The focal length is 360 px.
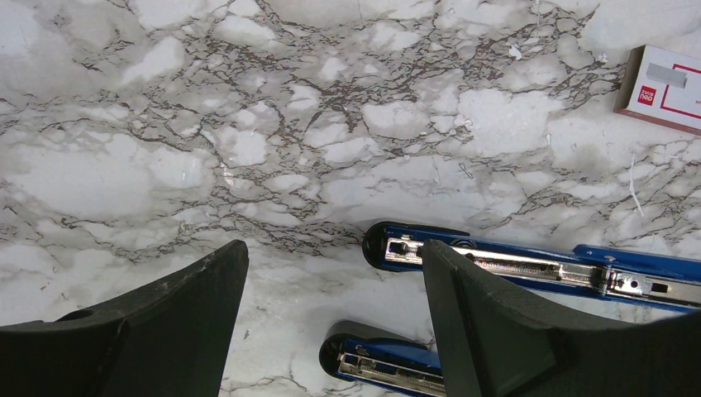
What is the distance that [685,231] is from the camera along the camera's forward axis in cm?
23.1

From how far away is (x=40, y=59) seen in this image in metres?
0.206

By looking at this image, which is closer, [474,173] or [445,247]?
[445,247]

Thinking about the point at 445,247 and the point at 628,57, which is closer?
the point at 445,247

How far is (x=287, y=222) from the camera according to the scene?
22.1cm

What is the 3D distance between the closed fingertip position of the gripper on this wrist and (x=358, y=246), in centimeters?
7.6

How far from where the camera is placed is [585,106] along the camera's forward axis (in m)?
0.221

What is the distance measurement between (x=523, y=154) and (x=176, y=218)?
0.218m

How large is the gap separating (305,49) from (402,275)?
0.150 meters

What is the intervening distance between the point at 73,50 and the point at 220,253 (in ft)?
0.591

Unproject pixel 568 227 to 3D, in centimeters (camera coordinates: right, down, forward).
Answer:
(13.7, 1.6, 22.8)

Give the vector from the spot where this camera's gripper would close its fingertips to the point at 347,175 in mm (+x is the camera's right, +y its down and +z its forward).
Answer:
(3, -35, 70)

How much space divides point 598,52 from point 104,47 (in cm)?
29.7

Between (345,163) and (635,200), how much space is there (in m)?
0.188

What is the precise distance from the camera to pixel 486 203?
224mm

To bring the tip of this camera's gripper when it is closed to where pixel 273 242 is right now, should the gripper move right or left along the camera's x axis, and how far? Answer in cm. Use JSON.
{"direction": "left", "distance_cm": 4.3}

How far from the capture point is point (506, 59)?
0.710 ft

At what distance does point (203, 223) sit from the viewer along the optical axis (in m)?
0.219

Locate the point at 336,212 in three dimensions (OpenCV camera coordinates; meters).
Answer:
(-0.011, 0.006, 0.221)

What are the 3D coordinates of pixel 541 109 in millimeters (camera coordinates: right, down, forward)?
(116, -58, 220)

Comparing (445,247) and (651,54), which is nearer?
(445,247)

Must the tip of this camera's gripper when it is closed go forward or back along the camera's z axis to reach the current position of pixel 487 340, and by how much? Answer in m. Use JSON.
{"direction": "back", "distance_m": 0.067}

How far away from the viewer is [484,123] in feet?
0.721

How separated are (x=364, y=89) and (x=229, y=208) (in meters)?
0.109

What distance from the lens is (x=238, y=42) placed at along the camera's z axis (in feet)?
0.688
